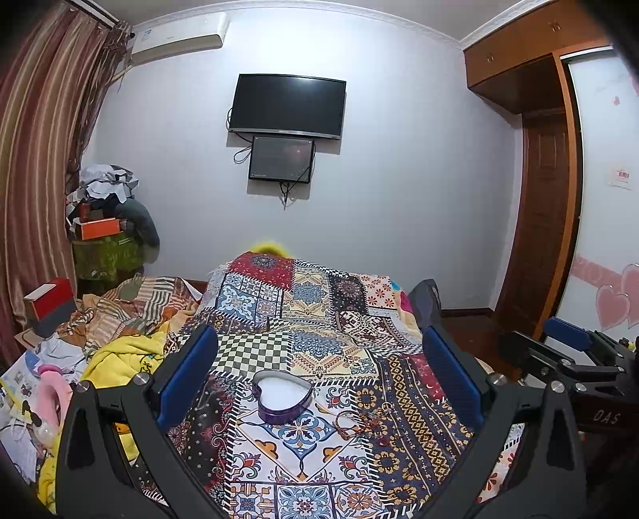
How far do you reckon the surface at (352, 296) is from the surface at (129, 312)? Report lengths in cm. Approximately 93.8 centimeters.
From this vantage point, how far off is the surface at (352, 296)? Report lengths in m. Approximately 0.924 meters.
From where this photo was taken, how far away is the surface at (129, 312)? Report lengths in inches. Approximately 30.6 inches.
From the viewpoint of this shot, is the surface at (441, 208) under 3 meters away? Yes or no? Yes.
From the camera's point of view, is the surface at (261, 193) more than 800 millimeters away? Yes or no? Yes.
